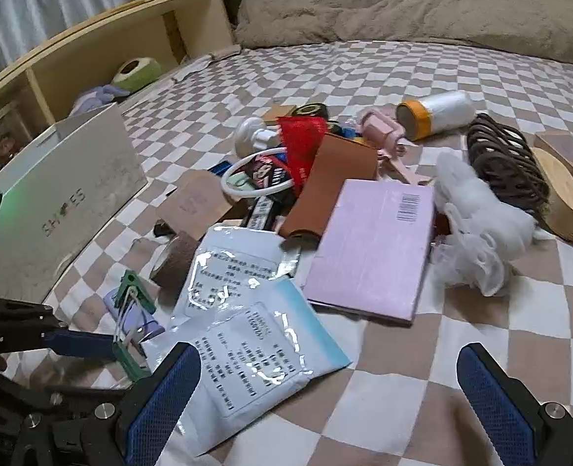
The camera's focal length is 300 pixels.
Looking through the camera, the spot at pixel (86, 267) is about 27 cm away.
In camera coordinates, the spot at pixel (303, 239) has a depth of 21 cm.
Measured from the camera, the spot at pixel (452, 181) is 15 cm away.
